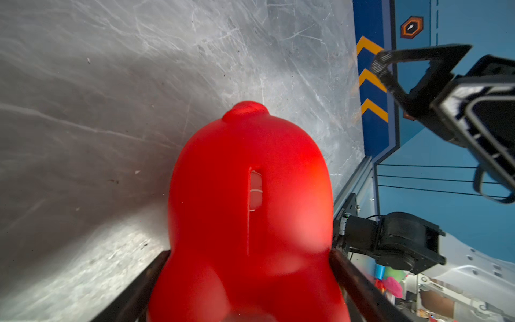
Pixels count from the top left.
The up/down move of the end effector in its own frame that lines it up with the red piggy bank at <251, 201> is 4cm up.
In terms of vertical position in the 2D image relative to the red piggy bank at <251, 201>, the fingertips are further down.
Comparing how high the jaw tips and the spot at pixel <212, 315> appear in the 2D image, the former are higher.
